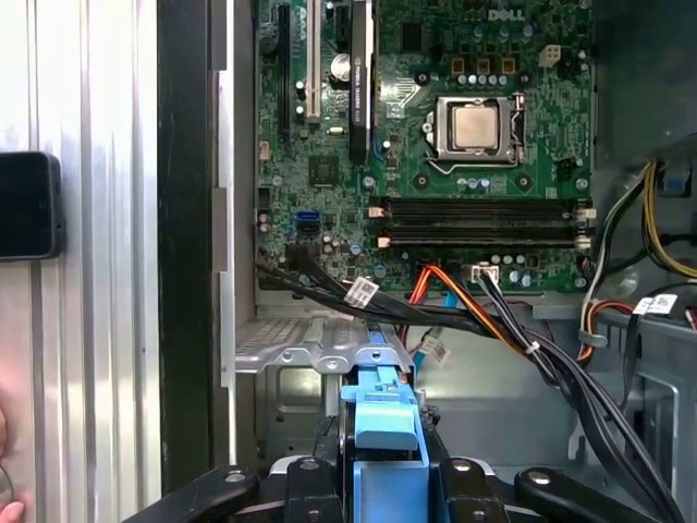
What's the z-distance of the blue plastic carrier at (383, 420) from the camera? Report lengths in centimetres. 11.7cm
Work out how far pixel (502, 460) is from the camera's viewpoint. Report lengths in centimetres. 34.2cm
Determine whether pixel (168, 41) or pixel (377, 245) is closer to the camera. pixel (168, 41)
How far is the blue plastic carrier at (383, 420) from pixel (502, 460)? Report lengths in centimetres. 27.6cm
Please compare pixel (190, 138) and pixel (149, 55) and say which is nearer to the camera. pixel (190, 138)
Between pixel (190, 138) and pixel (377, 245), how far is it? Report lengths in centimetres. 17.9cm
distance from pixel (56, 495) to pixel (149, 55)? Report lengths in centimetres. 35.3cm
